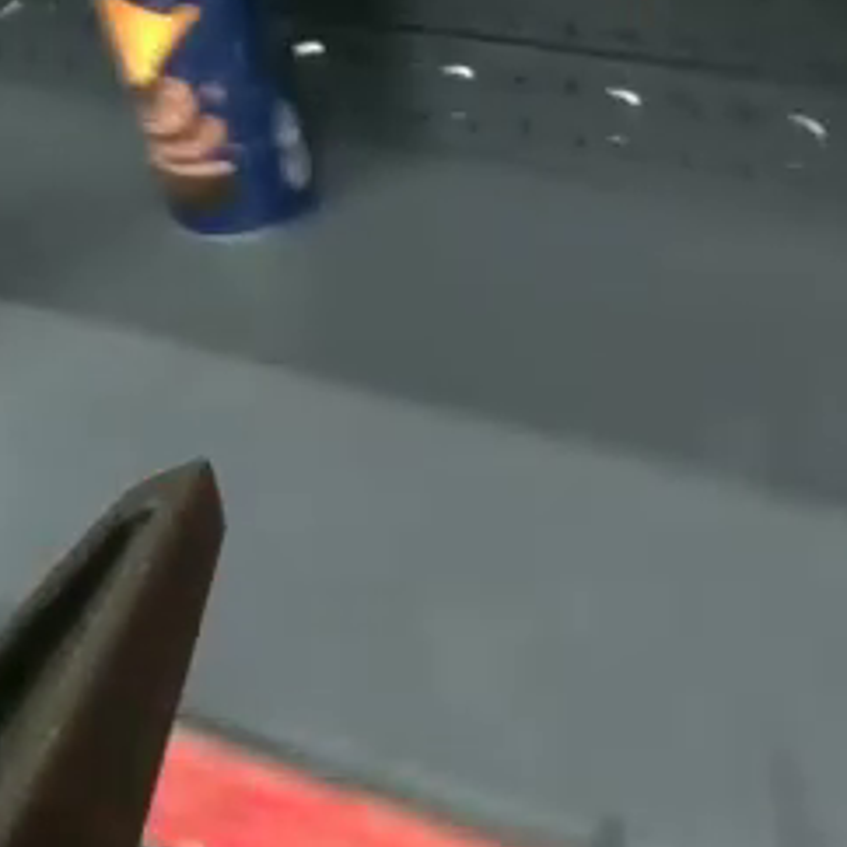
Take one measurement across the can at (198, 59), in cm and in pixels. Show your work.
Real span ≈ 5.6 cm
Opposite edges: (124, 81), (269, 40)
Span in the image = √((269 - 124)² + (81 - 40)²) = 151 px
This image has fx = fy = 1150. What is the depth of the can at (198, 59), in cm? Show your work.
Depth = focal length × real span / span in the image = 1150 × 5.6 / 151 = 42.6 cm
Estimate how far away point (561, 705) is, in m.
0.327
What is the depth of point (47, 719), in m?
0.086
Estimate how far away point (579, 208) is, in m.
0.471
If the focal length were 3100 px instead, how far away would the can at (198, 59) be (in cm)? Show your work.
Depth = focal length × real span / span in the image = 3100 × 5.6 / 151 = 115.0 cm
